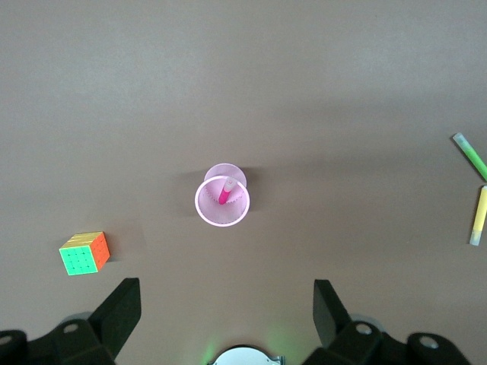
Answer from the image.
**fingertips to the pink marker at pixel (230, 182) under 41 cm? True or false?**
true

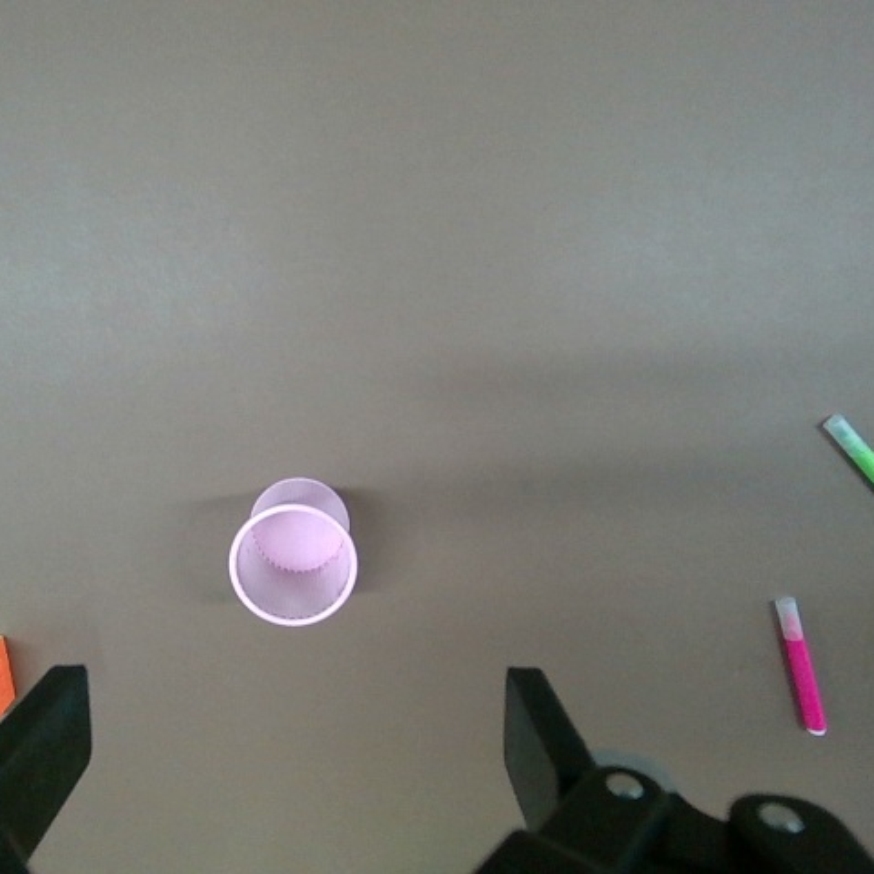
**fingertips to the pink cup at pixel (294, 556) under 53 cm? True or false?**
true

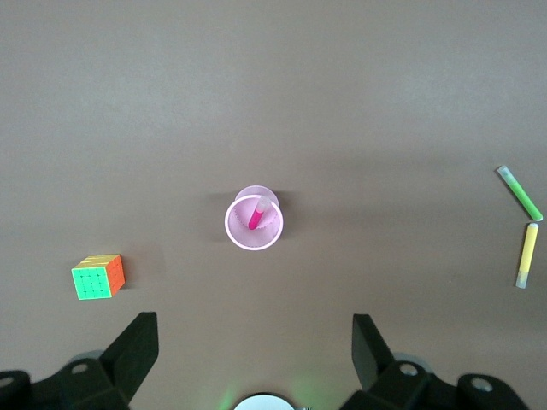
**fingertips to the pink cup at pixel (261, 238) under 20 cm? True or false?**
false

